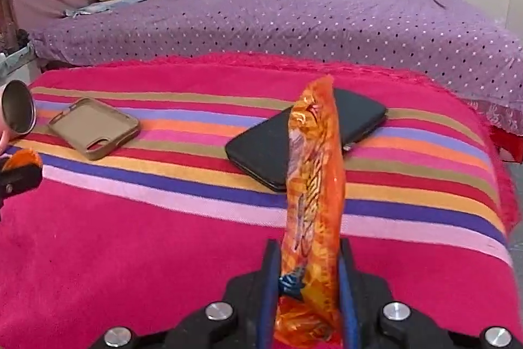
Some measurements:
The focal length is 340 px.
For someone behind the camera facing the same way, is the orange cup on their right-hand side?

No.

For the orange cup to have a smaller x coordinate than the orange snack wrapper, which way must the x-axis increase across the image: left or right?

Right.

